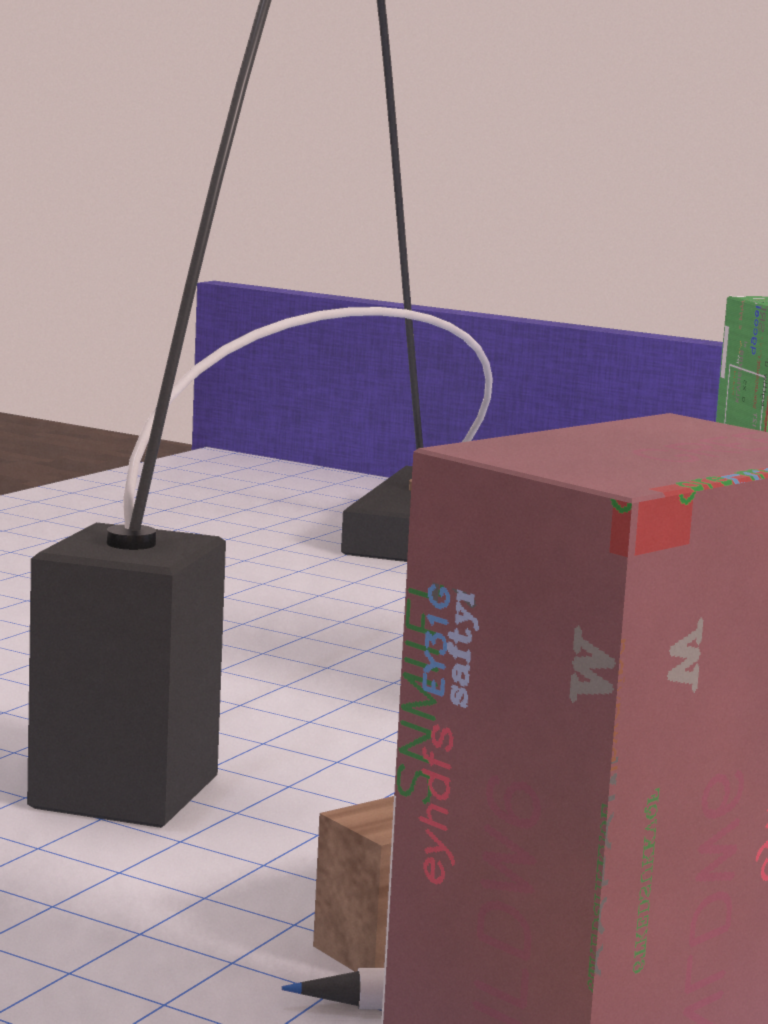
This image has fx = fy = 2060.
Question: What is the depth separation between the spot at pixel <390, 535> and the spot at pixel <209, 446>, the farther of the two (centimeters)? Tell me briefly.
Answer: The gap is 28.0cm.

Question: How far is the spot at pixel <731, 695> from where the picture was taken (centimeters)? Tell me briefly.
Answer: Roughly 44.6cm from the viewpoint.

Question: Could you work out the distance between the spot at pixel <596, 605> and the spot at pixel <182, 547> (centimeters)? Tell me briefly.
Answer: Approximately 30.7cm.

Question: Camera-to-spot at pixel <596, 605> range (centimeters)? Tell me briefly.
Answer: The depth is 41.7cm.

